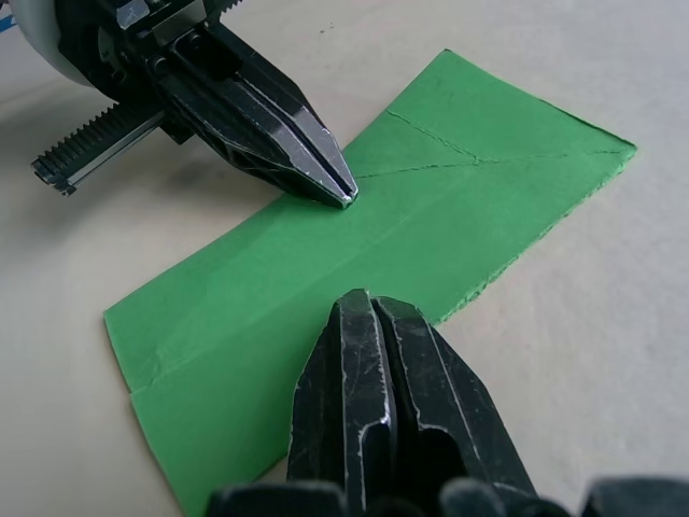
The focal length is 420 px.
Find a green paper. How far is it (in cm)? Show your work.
Position in the image: (469, 167)
Edges: (141, 425), (553, 107)
Apparent size = √((553 - 141)² + (425 - 107)²) = 520 px
Real size ≈ 14.9 cm
Depth = focal length · real size / apparent size = 420 · 14.9 / 520 = 12.0 cm
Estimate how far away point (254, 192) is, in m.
0.148
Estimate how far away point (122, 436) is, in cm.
10.9
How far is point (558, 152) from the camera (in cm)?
12.1
